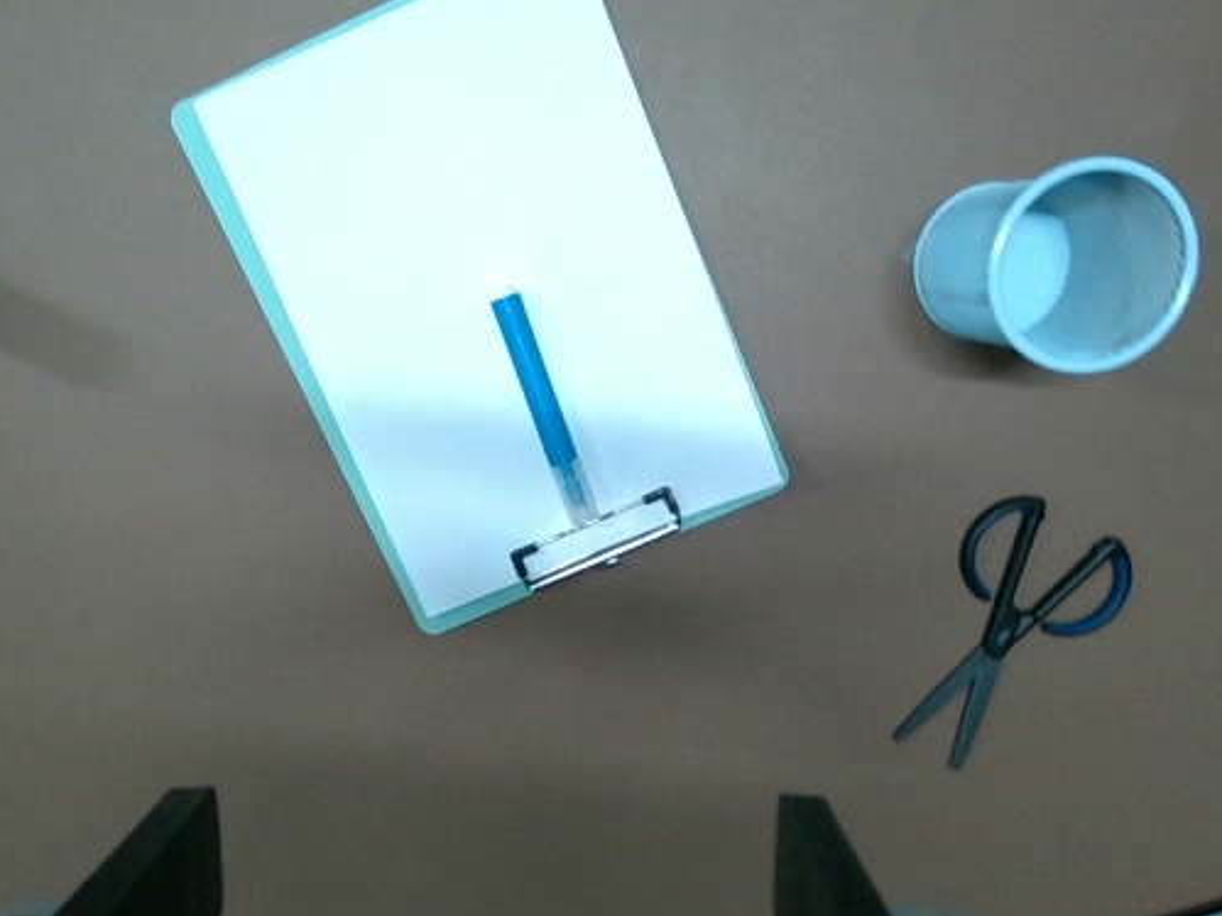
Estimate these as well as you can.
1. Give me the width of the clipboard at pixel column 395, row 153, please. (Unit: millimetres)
The clipboard at pixel column 395, row 153: about 221 mm.
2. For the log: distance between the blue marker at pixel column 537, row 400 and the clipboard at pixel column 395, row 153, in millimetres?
Approximately 145 mm.
